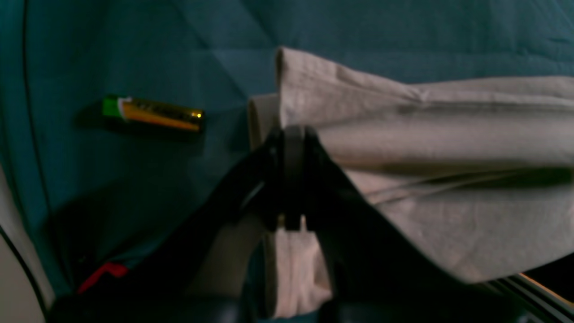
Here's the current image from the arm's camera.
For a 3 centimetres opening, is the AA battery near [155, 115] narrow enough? Yes.
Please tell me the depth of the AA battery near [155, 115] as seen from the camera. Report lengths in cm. 13.4 centimetres.
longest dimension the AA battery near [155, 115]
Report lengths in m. 0.053 metres.
